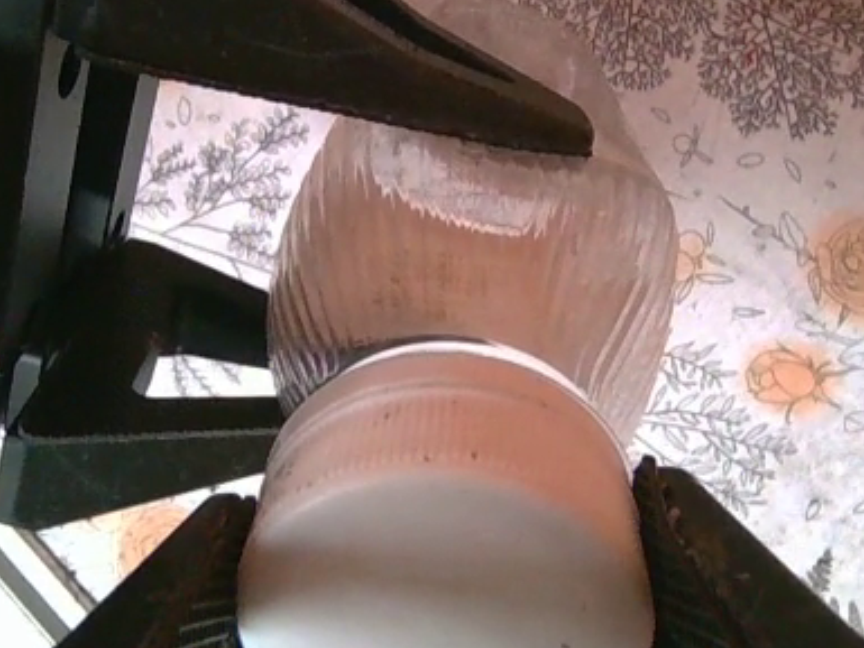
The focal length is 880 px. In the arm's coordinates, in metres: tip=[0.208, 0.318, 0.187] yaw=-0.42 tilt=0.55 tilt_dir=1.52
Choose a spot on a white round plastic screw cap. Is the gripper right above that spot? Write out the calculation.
White round plastic screw cap: pixel (445, 528)
Going straight down, the gripper lands at: (439, 524)
Offset right in the image ≈ 0.004 m
Offset up in the image ≈ 0.005 m
Image right, in the arm's axes = (cos(yaw), sin(yaw)) = (cos(-0.42), sin(-0.42)) = (0.913, -0.408)
Image up, in the arm's axes = (-sin(yaw), cos(yaw)) = (0.408, 0.913)
Move = offset right × image right + offset up × image up = 0.004 × (0.913, -0.408) + 0.005 × (0.408, 0.913) = (0.006, 0.003) m
New position = tip + move = (0.208, 0.318) + (0.006, 0.003) = (0.214, 0.321) m
Distance to move = √(0.006² + 0.003²) = 0.007 m
Lined up (within 0.02 m)? 0.007 < 0.02, so yes
